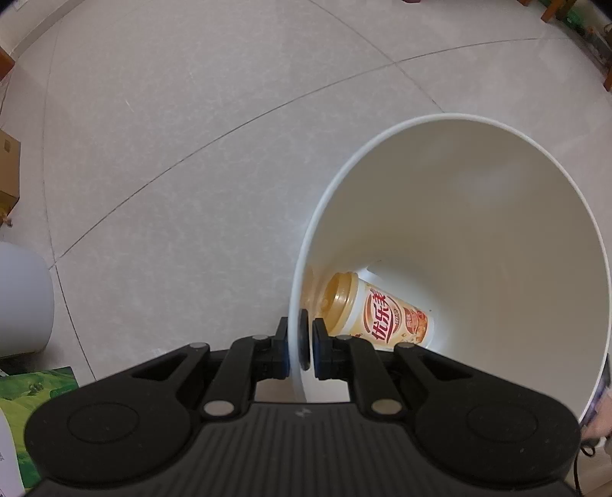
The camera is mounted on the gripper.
* **distance camera to the spot at column 304, row 97 (cm):** 43.8
* **larger camera distance the spot at column 141, row 250 or the spot at column 190, row 55:** spot at column 190, row 55
* **camera distance the spot at column 255, row 279 minus the spot at column 533, row 272 (cm):** 21.2
* **camera-to-spot at column 121, row 321 distance (cm):** 38.7
* **the spot at column 195, row 209 depth estimate (cm):** 41.0
